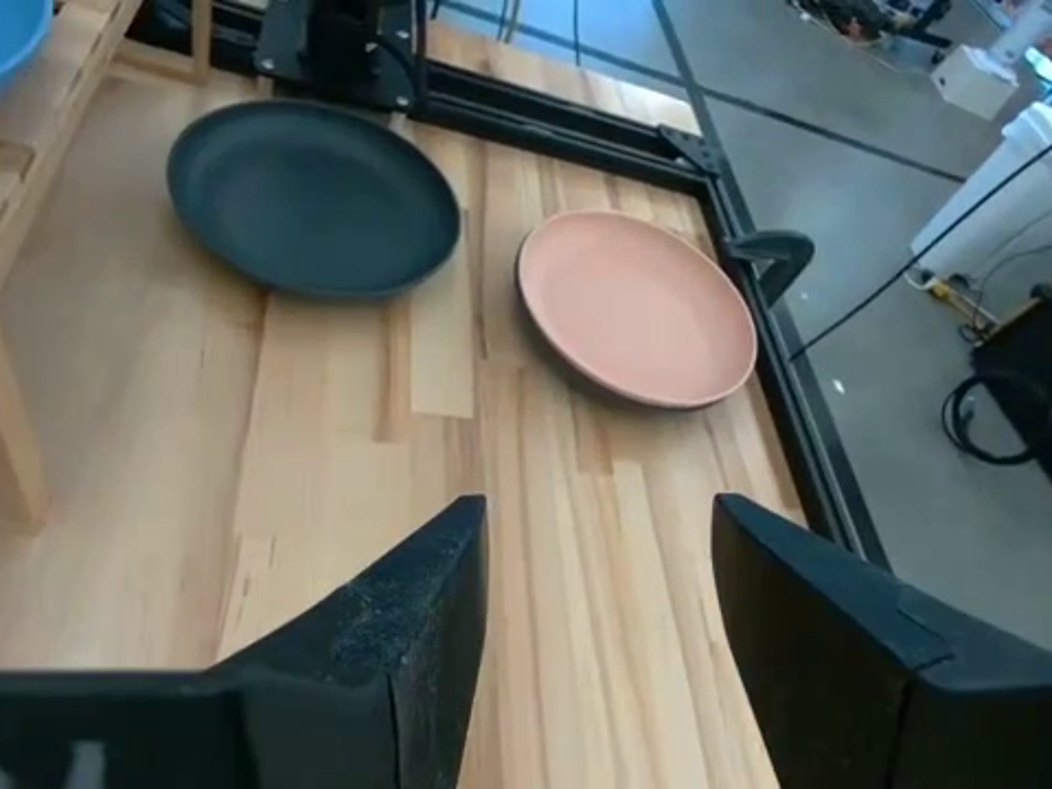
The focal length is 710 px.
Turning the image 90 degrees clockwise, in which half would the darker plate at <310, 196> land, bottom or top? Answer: top
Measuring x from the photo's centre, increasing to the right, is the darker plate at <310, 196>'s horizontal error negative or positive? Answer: negative
